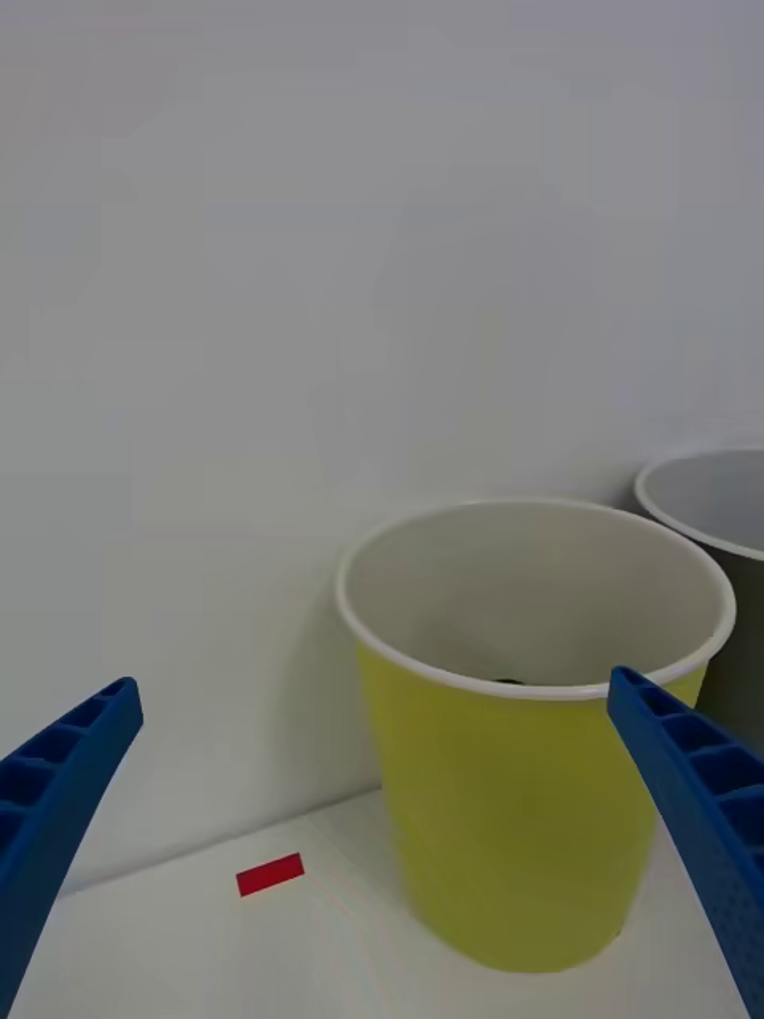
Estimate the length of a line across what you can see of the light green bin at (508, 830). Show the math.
Actual span ~ 28.4 cm
Edge pixels: (420, 917), (570, 502)
Span in pixels = sqrt((570 - 420)**2 + (917 - 502)**2) = 441 px
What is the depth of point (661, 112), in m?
0.385
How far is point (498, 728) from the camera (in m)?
0.268
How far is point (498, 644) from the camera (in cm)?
45.7
